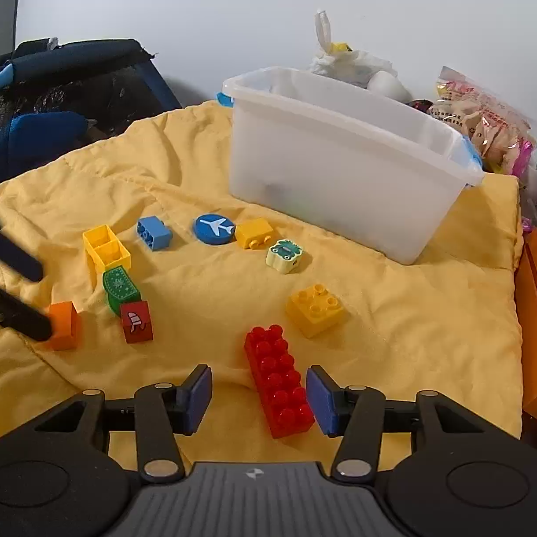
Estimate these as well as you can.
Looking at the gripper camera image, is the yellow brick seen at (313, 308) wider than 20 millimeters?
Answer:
yes
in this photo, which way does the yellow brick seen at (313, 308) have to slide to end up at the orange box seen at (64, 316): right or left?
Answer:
left
